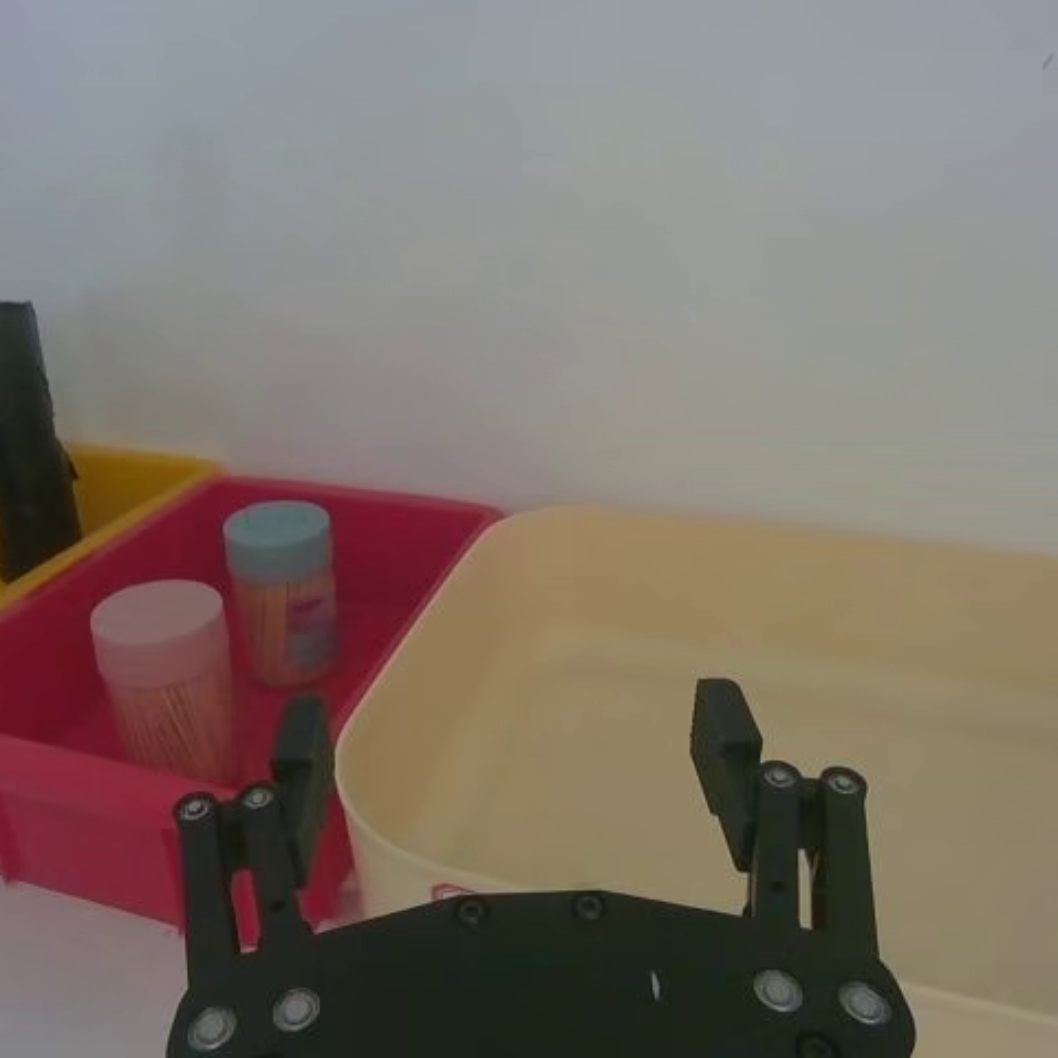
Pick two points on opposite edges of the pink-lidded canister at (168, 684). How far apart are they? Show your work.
True size ≈ 4.4 cm
Edge pixels: (108, 691), (229, 678)
Apparent size = √((229 − 108)² + (691 − 678)²) = 122 px
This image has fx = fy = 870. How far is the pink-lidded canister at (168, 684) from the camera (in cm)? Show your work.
Depth = focal length × true size / apparent size = 870 × 4.4 / 122 = 31.4 cm
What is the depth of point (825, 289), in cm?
37.9
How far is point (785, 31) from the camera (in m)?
0.344
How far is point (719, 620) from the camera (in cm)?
43.1
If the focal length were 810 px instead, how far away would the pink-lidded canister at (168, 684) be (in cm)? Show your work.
Depth = focal length × true size / apparent size = 810 × 4.4 / 122 = 29.2 cm
